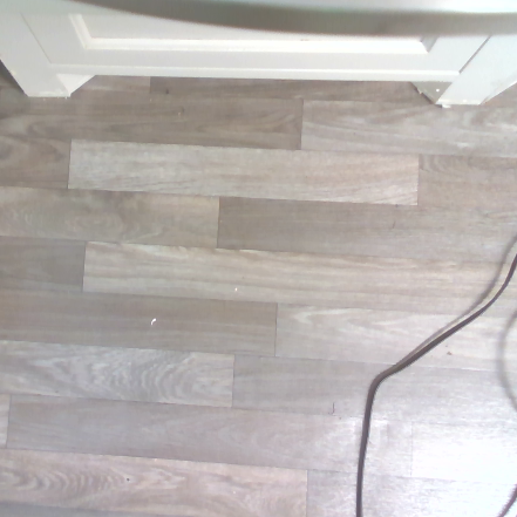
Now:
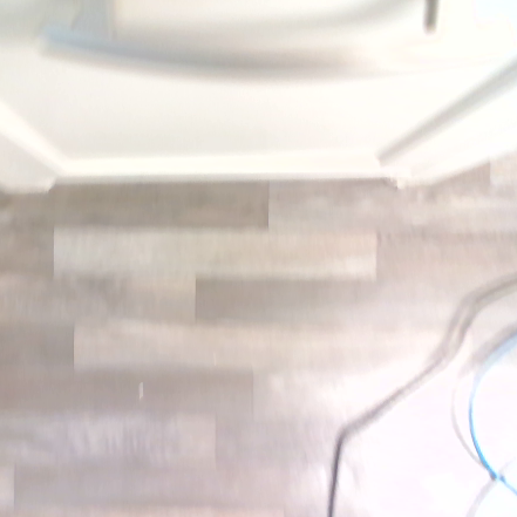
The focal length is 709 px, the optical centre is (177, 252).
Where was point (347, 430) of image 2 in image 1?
[381, 378]
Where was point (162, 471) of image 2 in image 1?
[172, 412]
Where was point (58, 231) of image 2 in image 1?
[75, 141]
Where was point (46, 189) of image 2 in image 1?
[67, 94]
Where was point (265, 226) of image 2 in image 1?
[297, 144]
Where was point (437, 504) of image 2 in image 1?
[483, 467]
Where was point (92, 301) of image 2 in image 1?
[106, 221]
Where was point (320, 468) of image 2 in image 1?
[349, 419]
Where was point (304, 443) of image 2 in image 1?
[332, 389]
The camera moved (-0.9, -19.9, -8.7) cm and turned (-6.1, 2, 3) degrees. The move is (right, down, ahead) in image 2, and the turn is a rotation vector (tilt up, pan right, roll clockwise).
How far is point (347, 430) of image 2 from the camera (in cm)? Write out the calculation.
Same point in image 1: (381, 378)
Lens distortion: small
Without the rotation = (381, 378) rotated by (6.1, -2, -3) degrees = (356, 291)
Disparity in y = 291 - 430 = -139 px
Pixels from centre = 291 - 252 = 39 px
Depth = (focal length * move down - pixels from centre * move ahead) / disparity = (709 * (-19.9) - 39 * (-8.7)) / (-139) = (-14109.1 - (-339.3)) / (-139) = -13769.8 / (-139) = 99.1 cm
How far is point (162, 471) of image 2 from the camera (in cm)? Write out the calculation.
Same point in image 1: (172, 412)
Lens distortion: small
Without the rotation = (172, 412) rotated by (6.1, -2, -3) degrees = (154, 335)
Disparity in y = 335 - 471 = -136 px
Pixels from centre = 335 - 252 = 83 px
Depth = (focal length * move down - pixels from centre * move ahead) / disparity = (709 * (-19.9) - 83 * (-8.7)) / (-136) = (-14109.1 - (-722.1)) / (-136) = -13387 / (-136) = 98.4 cm
